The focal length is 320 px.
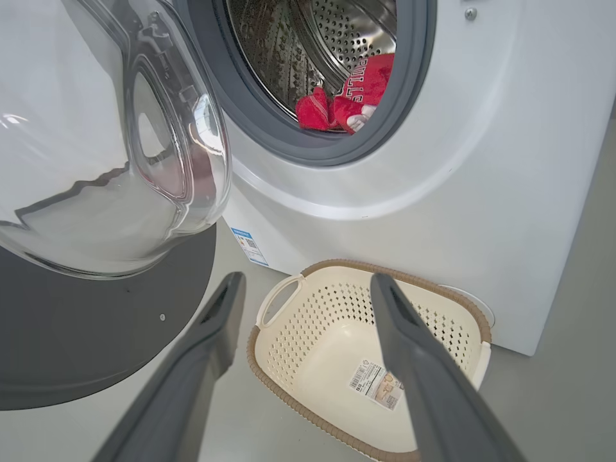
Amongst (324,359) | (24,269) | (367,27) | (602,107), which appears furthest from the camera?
(367,27)

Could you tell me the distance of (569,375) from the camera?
0.431 m

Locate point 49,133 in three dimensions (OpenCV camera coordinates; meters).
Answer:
(-0.172, -0.065, 0.204)

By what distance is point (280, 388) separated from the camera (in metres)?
0.379

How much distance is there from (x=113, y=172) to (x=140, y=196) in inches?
1.07

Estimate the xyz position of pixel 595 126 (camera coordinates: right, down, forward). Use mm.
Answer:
(214, -78, 241)

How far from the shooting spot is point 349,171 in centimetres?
43.5

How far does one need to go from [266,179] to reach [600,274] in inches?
23.37

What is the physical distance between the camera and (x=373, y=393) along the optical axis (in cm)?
48.4

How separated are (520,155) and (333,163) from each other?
0.727ft

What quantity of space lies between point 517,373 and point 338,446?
286mm

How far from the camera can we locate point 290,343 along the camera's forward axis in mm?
530

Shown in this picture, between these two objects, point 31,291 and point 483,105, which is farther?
point 483,105

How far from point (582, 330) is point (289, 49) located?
0.744m

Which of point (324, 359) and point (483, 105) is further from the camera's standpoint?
point (324, 359)

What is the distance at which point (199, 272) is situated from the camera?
40.0cm

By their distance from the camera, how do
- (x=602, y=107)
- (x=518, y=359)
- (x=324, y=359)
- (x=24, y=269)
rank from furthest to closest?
(x=324, y=359) > (x=518, y=359) > (x=602, y=107) > (x=24, y=269)

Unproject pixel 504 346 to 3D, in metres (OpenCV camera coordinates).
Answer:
(0.291, 0.172, 0.460)

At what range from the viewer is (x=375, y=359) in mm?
528

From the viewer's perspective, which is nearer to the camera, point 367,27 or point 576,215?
point 576,215

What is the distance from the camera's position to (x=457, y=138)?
0.318 metres

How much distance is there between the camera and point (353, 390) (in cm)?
49.8

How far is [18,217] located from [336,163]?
34.2 centimetres
